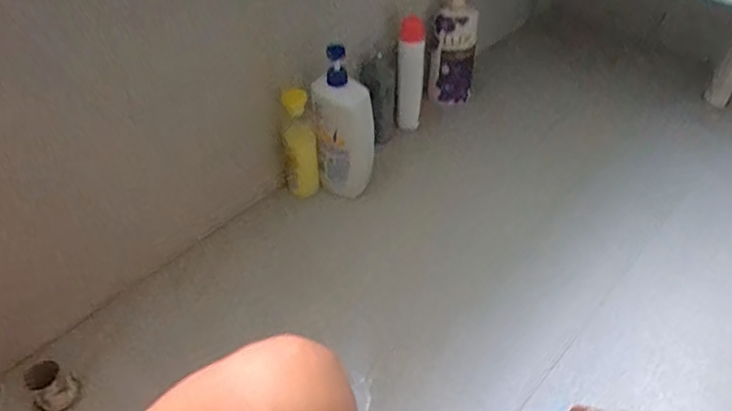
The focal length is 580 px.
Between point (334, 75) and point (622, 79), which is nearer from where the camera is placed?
point (334, 75)

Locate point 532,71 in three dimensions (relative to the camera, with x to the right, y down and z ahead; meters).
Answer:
(0.386, -0.311, 1.343)

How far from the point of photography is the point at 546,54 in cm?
134.5

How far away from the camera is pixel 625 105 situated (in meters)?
1.315

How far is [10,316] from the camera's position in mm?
824

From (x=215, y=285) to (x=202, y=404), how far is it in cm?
73.4

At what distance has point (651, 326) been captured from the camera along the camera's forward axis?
0.915 m

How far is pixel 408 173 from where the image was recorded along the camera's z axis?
1.116 m

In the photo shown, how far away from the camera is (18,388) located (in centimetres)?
77.3

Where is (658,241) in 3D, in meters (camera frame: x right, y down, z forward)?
(0.528, 0.065, 1.045)

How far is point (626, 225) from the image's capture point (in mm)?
1086

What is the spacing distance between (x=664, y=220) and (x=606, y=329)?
0.291 m

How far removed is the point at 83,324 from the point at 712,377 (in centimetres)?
94.6

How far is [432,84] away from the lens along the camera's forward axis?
124.1cm

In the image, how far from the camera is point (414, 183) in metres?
1.119

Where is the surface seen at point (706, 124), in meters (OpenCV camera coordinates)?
(0.745, -0.177, 1.266)

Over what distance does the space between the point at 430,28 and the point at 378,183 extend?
0.339 metres

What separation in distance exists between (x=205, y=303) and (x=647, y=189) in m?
0.875

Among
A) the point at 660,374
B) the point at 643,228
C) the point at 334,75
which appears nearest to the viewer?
the point at 660,374

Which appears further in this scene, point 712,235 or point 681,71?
point 681,71

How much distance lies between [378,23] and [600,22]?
0.573 meters

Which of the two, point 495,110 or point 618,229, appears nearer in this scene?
point 618,229

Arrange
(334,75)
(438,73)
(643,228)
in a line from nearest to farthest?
(334,75) < (643,228) < (438,73)
